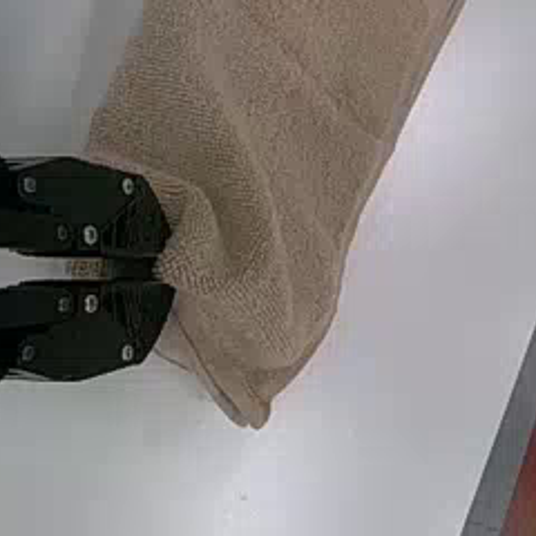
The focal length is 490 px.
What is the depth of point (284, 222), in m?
0.27
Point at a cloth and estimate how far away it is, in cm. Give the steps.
Pixel: (253, 112)
Edges: (99, 109), (357, 215)
Apparent size = sqrt((357 - 99)**2 + (215 - 109)**2) = 279 px
Physical size ~ 15.5 cm
Distance = focal length * physical size / apparent size = 490 * 15.5 / 279 = 27.2 cm
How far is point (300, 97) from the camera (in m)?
0.28
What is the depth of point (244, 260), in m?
0.23
